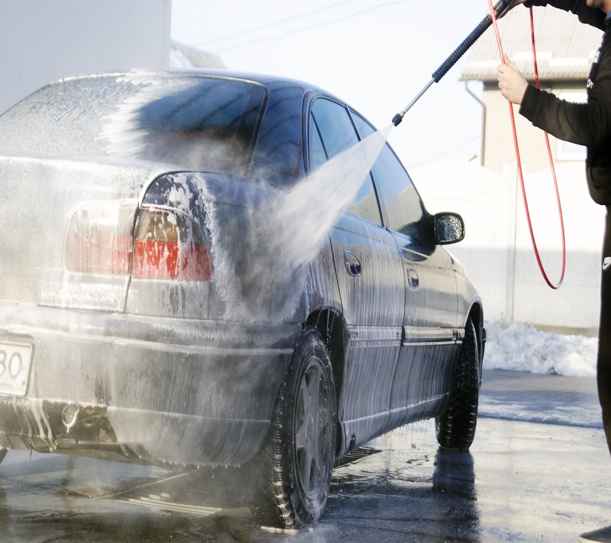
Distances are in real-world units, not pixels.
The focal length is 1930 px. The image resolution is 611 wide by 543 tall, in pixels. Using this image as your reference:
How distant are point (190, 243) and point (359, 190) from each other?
284cm

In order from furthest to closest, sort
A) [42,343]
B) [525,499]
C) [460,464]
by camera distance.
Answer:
1. [460,464]
2. [525,499]
3. [42,343]

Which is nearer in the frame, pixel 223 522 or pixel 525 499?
pixel 223 522

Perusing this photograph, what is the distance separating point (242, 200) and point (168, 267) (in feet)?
1.79

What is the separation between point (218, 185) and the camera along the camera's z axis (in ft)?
20.9

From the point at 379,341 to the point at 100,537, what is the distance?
83.5 inches

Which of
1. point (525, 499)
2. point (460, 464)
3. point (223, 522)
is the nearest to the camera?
point (223, 522)

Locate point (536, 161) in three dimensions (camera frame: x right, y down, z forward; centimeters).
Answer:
(532, -252, 4438)

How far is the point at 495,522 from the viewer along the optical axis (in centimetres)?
807

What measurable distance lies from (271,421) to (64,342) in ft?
3.63

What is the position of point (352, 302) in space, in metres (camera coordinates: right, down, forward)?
(0.19, 0.13, 7.85)

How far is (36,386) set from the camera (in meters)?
5.87

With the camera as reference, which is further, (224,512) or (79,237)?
(224,512)

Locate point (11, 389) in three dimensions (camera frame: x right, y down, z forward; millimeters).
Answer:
(-896, 362, 5890)

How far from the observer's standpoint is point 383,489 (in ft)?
30.5

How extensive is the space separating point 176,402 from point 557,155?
37032 millimetres

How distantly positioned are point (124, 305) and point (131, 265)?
0.14 metres

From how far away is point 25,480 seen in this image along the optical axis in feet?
28.6

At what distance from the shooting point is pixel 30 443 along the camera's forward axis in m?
6.02

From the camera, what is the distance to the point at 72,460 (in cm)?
976

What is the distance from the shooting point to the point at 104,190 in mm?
6073

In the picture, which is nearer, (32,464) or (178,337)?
(178,337)

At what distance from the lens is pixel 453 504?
28.6 ft
